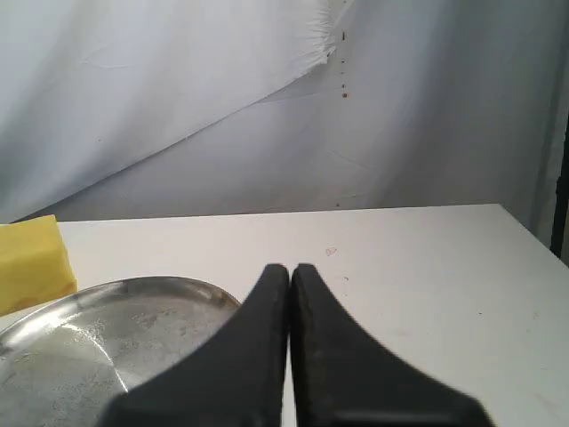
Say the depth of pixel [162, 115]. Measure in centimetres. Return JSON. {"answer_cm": 78.0}
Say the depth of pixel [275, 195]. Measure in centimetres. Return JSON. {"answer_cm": 86.2}
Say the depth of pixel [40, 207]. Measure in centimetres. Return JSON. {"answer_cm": 85.5}
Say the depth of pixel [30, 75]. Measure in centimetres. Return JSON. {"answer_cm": 74.6}
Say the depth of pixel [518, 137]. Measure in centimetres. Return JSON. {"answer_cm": 81.2}
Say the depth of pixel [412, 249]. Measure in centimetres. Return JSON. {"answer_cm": 58.5}
